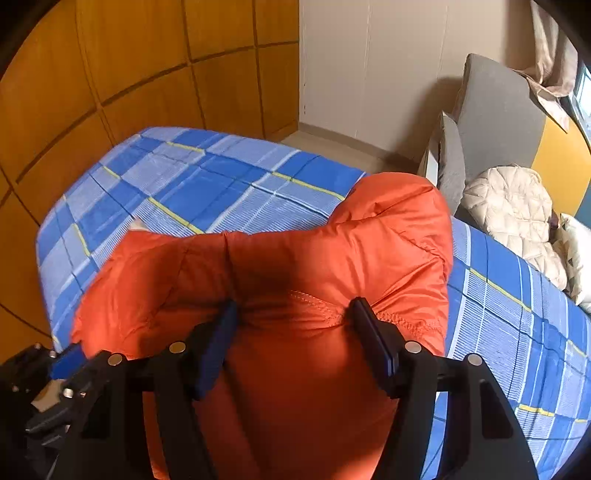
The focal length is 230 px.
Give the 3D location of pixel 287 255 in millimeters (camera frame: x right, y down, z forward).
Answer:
(-4, 4, 117)

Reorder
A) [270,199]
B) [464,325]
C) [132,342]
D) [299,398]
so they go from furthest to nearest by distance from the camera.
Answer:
1. [270,199]
2. [464,325]
3. [132,342]
4. [299,398]

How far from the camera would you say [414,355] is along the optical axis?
0.220 ft

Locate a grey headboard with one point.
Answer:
(495, 111)

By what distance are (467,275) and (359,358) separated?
258 mm

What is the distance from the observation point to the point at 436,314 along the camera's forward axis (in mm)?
111

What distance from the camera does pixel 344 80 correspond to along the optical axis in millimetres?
1056

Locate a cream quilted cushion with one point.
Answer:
[513, 207]

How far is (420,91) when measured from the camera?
2.786 ft

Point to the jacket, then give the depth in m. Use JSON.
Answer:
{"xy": [332, 259], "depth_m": 0.114}

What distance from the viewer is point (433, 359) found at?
0.206 ft

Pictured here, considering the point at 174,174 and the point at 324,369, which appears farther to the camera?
the point at 174,174

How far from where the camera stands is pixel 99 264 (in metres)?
0.267

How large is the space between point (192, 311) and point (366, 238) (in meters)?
0.107

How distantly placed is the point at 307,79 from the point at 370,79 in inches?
16.51

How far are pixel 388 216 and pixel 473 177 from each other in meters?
0.887

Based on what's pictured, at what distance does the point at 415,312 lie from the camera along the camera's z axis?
11.1 centimetres

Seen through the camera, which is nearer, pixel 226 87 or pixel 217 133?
pixel 217 133

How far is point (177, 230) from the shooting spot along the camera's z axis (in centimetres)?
30.2

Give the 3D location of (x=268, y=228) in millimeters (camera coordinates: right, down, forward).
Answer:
(-35, -25, 295)
